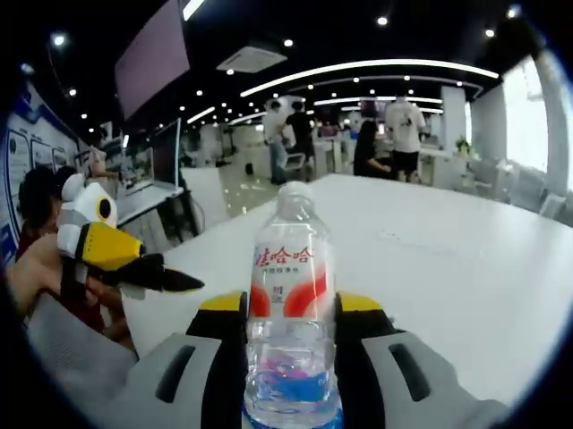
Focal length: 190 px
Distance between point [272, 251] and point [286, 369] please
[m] Point [272, 251] and point [286, 369] are 0.065 m apart.
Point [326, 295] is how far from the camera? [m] Point [326, 295] appears at a camera distance of 0.090 m.
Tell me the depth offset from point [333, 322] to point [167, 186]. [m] Relative to point [333, 322], point [167, 186] is further back by 0.500 m.
